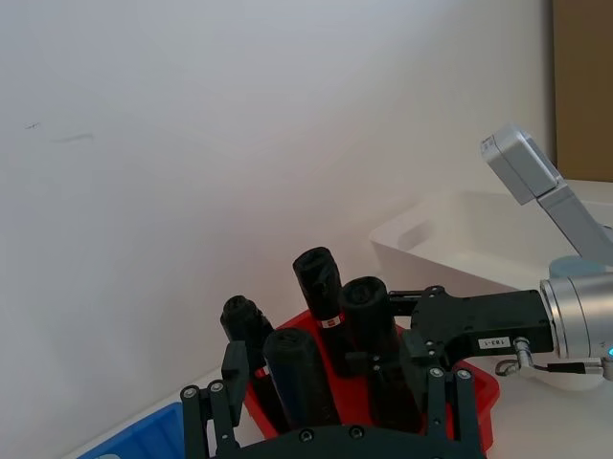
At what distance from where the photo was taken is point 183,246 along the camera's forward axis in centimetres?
48.3

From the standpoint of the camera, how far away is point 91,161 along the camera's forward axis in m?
0.419

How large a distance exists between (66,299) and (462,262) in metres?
0.556

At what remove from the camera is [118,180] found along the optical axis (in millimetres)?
435

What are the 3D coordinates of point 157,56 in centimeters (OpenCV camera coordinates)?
(-17.5, -19.5, 43.5)

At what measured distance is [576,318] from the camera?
9.50 inches

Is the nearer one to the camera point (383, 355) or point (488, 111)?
point (383, 355)

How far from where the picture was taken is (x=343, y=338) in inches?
16.45

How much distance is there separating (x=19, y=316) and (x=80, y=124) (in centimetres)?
21.9

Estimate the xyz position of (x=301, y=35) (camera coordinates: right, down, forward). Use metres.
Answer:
(-0.010, -0.258, 0.514)

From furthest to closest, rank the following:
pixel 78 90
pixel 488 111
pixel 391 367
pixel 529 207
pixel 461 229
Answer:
pixel 488 111, pixel 461 229, pixel 529 207, pixel 78 90, pixel 391 367

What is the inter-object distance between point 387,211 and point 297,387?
415 mm

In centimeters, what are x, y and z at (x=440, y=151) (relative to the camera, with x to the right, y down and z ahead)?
(23.6, -13.1, 67.4)

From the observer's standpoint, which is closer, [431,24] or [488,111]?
[431,24]

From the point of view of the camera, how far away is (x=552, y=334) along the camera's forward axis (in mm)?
250

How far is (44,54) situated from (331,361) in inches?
17.79

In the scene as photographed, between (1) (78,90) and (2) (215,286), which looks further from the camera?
(2) (215,286)

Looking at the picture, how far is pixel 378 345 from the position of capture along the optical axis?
31.9 centimetres

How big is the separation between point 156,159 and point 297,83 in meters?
0.216

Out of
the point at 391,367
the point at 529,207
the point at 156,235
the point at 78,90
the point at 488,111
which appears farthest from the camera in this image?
the point at 488,111

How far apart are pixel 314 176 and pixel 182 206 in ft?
0.637

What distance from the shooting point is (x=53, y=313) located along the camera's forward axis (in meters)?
0.422

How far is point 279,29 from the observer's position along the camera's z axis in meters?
0.498
